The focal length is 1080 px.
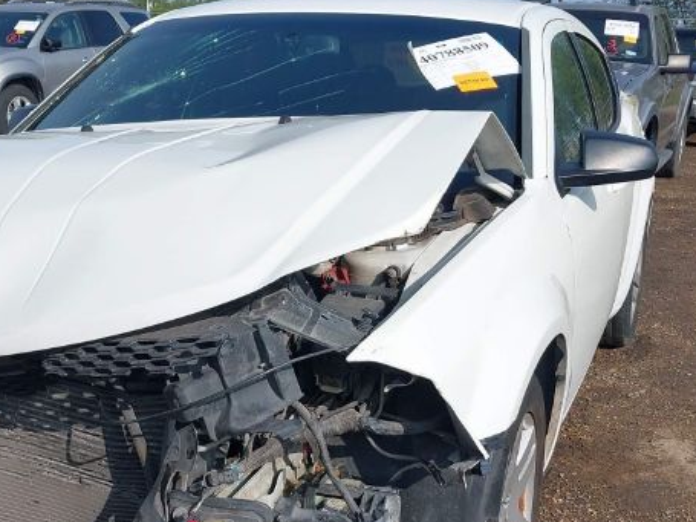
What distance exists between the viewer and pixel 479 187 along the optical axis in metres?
3.34

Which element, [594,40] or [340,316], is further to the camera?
[594,40]

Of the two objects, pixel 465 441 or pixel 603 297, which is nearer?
pixel 465 441

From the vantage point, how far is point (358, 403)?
248 centimetres

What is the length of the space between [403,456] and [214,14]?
260cm

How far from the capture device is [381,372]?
2.45 meters

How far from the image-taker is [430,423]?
96.6 inches

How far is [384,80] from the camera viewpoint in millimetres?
3914

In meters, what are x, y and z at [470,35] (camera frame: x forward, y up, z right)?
(4.05, 0.81, 0.44)

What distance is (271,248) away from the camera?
2.53 metres

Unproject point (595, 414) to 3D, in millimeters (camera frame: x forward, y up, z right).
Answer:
(5118, -716, 1152)

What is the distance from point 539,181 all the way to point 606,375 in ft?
7.97

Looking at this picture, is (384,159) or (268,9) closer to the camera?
(384,159)

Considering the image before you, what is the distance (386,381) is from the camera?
2.41 metres

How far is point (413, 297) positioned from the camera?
2.52 m

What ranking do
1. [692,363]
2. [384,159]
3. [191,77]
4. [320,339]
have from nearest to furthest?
[320,339], [384,159], [191,77], [692,363]

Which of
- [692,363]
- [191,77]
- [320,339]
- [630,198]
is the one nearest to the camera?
[320,339]

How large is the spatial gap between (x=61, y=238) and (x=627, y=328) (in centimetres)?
405

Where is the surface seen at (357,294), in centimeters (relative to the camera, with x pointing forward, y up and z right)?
(270, -8, 2)

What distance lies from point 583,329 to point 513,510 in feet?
3.19

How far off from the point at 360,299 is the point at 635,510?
2.04 meters

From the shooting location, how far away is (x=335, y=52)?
160 inches

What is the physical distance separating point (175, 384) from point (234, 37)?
88.4 inches
